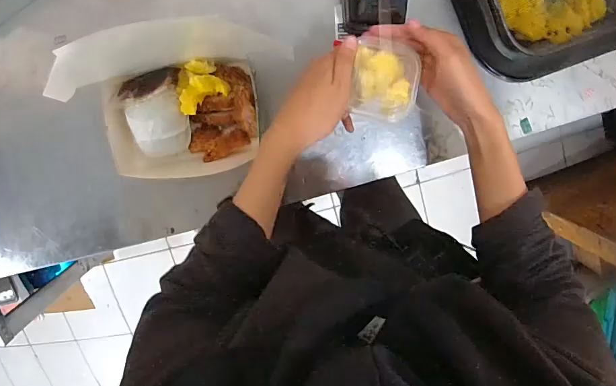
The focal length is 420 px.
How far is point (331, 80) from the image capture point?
0.377 m

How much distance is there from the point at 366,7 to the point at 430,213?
3.629ft

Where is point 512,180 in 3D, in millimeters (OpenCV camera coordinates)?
(200, -9, 372)

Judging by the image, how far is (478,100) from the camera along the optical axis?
14.14 inches

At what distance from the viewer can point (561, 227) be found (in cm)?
94.3

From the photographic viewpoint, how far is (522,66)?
18.11 inches

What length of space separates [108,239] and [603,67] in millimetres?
772

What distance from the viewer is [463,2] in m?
0.462

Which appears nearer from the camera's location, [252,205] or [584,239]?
[252,205]

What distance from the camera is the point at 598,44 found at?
434mm

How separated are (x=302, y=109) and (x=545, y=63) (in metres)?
0.330

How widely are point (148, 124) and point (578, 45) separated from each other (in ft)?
1.802

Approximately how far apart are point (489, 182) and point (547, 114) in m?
0.218

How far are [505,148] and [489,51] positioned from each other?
180mm

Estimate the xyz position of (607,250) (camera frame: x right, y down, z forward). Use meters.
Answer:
(0.701, 0.153, 0.787)

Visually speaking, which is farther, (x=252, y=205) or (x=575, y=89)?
(x=575, y=89)

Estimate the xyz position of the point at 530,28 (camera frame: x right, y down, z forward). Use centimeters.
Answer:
(28.5, -20.8, 44.5)

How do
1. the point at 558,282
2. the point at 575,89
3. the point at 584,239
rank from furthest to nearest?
the point at 584,239, the point at 575,89, the point at 558,282

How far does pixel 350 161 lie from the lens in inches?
20.23

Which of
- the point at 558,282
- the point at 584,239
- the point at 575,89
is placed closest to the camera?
the point at 558,282

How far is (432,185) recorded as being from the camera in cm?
138.1

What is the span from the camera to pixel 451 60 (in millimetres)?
355

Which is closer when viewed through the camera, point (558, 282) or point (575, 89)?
point (558, 282)
